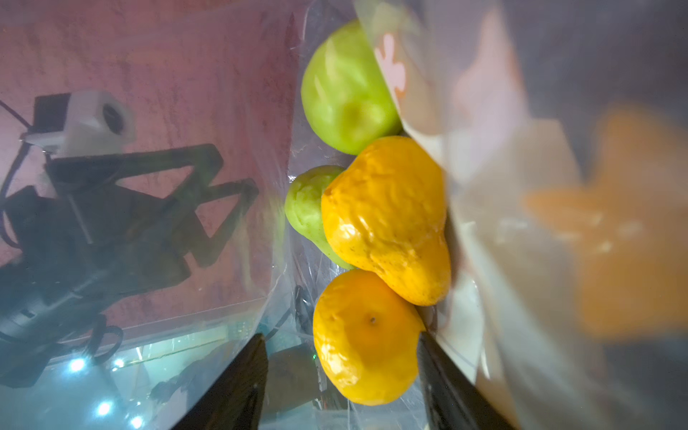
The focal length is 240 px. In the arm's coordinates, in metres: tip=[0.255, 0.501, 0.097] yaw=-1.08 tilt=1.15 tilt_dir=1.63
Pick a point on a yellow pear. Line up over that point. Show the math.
Yellow pear: pixel (391, 208)
Where the gripper would land: (469, 309)
Offset right in the image ≈ -0.002 m
Offset up in the image ≈ 0.052 m
Image right, in the arm's axes = (cos(yaw), sin(yaw)) = (cos(-1.08), sin(-1.08)) = (0.471, -0.882)
Image up, in the arm's axes = (-sin(yaw), cos(yaw)) = (0.882, 0.471)
Move = offset right · image right + offset up · image up = -0.002 · (0.471, -0.882) + 0.052 · (0.882, 0.471) = (0.045, 0.026) m
Goal = tip + move = (0.255, 0.501) + (0.045, 0.026) = (0.300, 0.527) m
Length of the move = √(0.045² + 0.026²) = 0.052 m
Lined up to begin with (within 0.02 m)? 0.052 ≥ 0.02, so no
